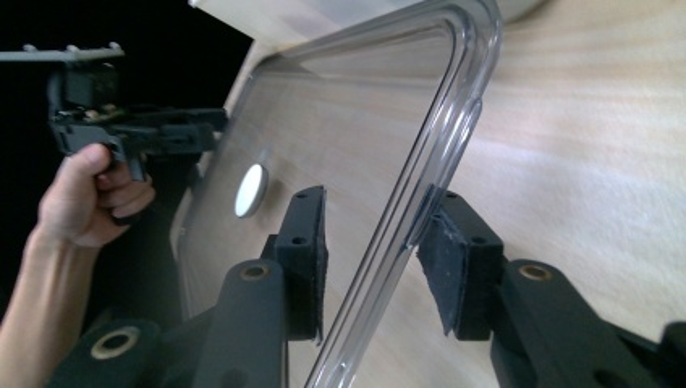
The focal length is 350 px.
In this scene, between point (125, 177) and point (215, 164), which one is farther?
point (215, 164)

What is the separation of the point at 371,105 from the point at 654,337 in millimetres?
143

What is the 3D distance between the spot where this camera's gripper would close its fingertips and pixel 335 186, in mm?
71

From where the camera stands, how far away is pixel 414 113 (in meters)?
0.153

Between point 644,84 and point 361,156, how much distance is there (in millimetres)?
109

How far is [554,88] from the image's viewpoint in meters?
0.109

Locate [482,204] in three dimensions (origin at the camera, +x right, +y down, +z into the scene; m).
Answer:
(0.046, 0.004, 0.115)

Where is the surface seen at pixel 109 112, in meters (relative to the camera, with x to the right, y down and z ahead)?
(-0.214, -0.074, 0.321)

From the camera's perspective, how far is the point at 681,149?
0.081 meters

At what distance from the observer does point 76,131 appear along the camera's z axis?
0.939 ft

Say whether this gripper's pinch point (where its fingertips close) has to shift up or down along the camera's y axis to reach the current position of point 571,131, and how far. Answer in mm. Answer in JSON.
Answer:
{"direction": "up", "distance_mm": 24}

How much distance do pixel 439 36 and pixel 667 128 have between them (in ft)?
0.297

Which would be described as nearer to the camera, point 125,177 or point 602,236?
point 602,236

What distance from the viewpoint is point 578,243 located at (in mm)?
91

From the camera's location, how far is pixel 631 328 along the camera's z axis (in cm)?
7.8

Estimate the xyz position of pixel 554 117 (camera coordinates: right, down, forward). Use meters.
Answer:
(0.064, -0.023, 0.106)

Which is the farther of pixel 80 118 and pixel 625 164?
pixel 80 118

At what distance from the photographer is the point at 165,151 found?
11.66 inches

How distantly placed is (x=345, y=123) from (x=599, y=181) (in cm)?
13.0

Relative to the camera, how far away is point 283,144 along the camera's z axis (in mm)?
251

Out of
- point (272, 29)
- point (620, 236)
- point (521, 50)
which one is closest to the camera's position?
point (620, 236)

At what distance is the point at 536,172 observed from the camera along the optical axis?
0.105m

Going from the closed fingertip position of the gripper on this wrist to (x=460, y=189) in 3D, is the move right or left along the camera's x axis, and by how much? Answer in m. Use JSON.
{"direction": "right", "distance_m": 0.026}

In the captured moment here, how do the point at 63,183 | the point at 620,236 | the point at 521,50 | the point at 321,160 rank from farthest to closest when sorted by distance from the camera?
the point at 63,183, the point at 321,160, the point at 521,50, the point at 620,236

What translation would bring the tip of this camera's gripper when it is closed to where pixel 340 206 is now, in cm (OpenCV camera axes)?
(-1.0, 0.0, 6.1)

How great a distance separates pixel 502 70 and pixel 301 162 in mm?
135

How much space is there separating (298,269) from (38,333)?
38.6 cm
